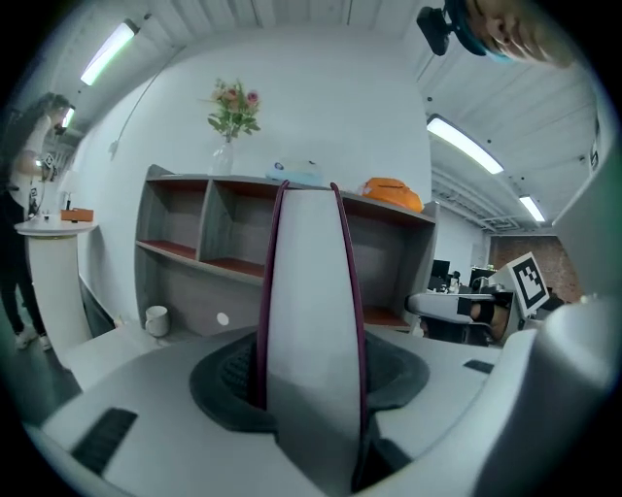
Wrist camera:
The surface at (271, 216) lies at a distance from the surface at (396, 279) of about 17.7 inches.
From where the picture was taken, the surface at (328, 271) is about 3.7 inches away.
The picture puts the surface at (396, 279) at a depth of 17.6 inches.
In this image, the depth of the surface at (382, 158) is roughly 16.7 inches.
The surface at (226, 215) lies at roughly 15.5 inches from the camera.
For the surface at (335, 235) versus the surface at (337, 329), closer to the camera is the surface at (337, 329).
